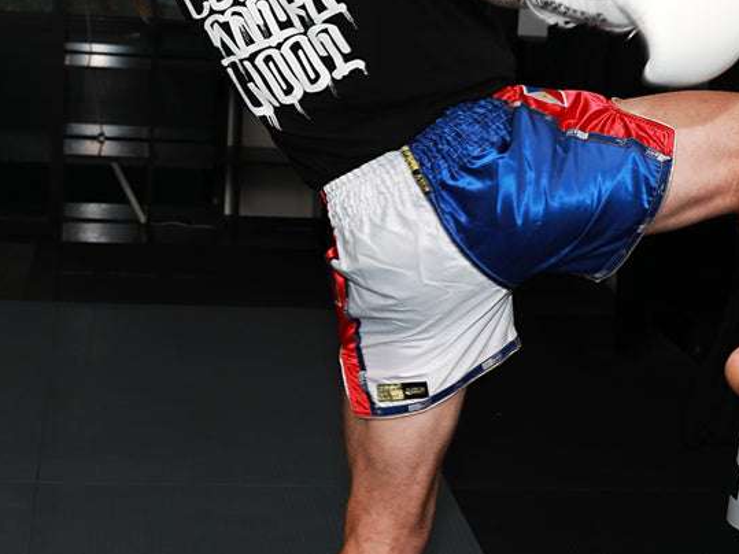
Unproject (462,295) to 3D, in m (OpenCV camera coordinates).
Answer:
(0.11, 0.02, 1.88)

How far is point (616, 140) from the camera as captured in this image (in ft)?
5.70

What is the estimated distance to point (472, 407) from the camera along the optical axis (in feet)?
14.1

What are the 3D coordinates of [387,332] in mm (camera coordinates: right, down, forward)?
(23, 68, 1940)

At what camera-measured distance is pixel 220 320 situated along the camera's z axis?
5116mm

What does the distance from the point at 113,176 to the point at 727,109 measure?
515cm

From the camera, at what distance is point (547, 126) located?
1.79m

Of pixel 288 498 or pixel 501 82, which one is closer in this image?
pixel 501 82

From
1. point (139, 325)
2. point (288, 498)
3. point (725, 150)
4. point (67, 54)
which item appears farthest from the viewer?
point (67, 54)

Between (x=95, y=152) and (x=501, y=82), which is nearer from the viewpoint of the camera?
(x=501, y=82)

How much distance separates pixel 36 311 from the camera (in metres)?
5.12

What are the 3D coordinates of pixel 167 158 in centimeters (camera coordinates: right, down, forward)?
(-81, -48, 659)

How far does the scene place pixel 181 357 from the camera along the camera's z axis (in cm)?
465

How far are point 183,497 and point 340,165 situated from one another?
1781 millimetres

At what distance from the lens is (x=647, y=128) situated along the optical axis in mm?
1741

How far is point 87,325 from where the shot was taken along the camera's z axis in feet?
16.3

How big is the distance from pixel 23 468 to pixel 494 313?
198 centimetres

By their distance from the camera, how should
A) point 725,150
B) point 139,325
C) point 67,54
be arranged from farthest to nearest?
point 67,54
point 139,325
point 725,150

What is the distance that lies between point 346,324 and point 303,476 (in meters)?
1.70

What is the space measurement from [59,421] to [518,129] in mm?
2447

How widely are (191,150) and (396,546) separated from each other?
4.73 m

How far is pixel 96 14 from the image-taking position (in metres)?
6.45

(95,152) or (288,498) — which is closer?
(288,498)
